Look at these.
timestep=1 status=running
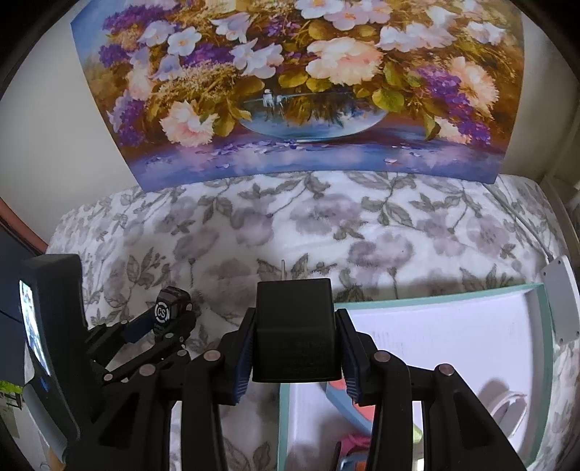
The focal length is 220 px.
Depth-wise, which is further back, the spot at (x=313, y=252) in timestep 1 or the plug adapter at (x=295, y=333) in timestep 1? spot at (x=313, y=252) in timestep 1
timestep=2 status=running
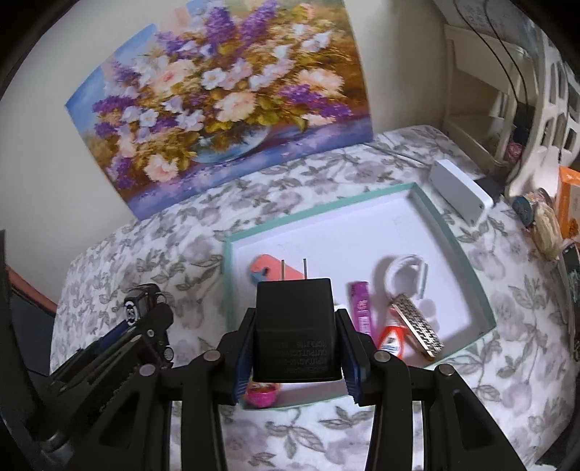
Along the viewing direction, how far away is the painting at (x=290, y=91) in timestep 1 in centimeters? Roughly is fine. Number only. 19
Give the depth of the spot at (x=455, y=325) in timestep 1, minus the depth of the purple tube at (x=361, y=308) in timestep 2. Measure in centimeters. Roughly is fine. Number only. -7
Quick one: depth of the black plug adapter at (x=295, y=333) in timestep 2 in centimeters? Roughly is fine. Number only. 9
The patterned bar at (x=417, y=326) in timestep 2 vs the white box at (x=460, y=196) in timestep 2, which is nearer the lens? patterned bar
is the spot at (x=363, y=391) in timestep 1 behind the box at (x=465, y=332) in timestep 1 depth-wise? No
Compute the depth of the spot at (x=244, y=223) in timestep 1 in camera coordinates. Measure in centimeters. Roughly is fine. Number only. 26
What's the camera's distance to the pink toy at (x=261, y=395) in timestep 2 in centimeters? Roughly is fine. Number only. 18
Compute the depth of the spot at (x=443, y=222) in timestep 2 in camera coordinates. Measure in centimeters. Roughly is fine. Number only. 24
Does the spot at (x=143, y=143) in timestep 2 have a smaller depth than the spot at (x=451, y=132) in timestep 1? No
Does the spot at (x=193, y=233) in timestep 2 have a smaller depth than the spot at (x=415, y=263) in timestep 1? No
